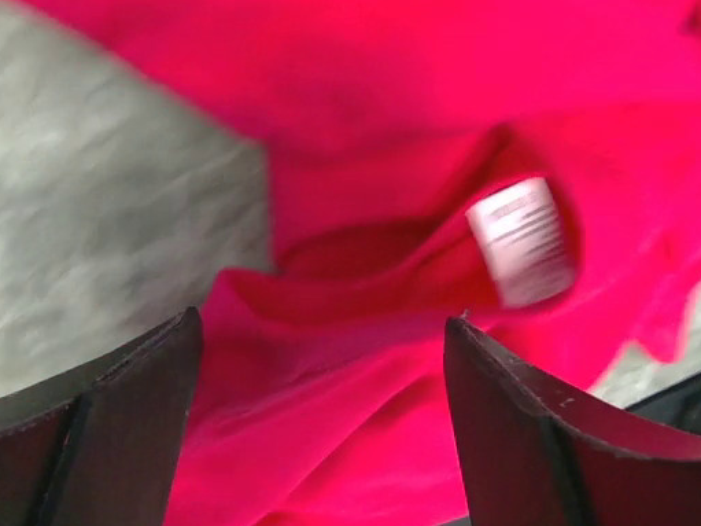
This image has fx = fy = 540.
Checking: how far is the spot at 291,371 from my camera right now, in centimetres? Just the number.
16.1

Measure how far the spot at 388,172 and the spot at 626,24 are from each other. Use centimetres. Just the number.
9.2

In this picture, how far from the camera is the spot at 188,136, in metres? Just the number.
0.155

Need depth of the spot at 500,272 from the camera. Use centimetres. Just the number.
16.5

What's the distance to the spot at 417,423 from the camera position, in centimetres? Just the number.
20.2

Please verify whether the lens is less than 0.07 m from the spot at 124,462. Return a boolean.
False

